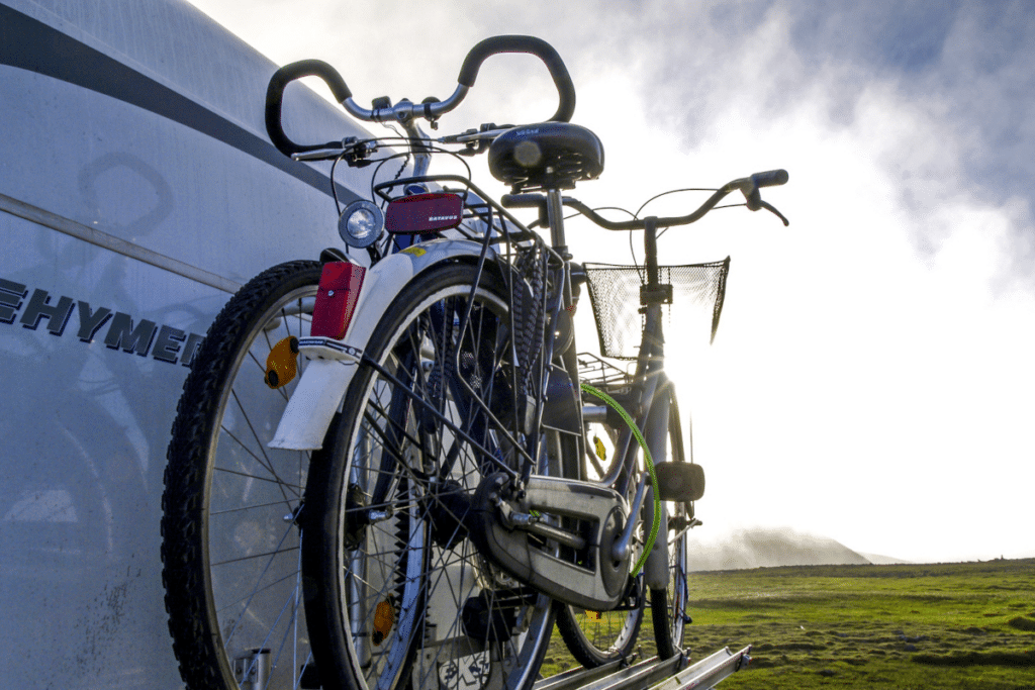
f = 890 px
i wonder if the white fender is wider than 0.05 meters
yes
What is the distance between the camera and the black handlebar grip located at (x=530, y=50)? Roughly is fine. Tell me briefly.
The depth of the black handlebar grip located at (x=530, y=50) is 1.4 meters.
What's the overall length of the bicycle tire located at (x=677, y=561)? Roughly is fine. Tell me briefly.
The span of the bicycle tire located at (x=677, y=561) along its longest direction is 0.6 meters.
